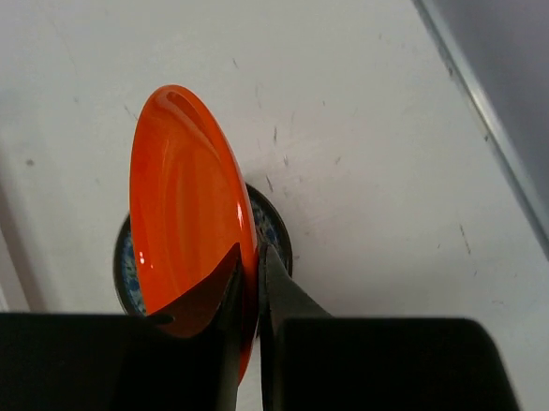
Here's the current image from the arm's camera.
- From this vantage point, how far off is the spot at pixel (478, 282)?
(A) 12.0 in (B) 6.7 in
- (A)
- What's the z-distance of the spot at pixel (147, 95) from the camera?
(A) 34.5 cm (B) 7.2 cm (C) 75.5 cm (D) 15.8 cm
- (A)
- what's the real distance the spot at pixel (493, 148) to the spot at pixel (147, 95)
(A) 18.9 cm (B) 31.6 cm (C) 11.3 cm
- (B)
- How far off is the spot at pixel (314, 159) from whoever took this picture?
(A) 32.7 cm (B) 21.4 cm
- (A)
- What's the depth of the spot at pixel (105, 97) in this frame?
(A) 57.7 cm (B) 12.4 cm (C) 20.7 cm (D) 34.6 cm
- (D)
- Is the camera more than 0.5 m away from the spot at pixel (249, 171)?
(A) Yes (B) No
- (B)
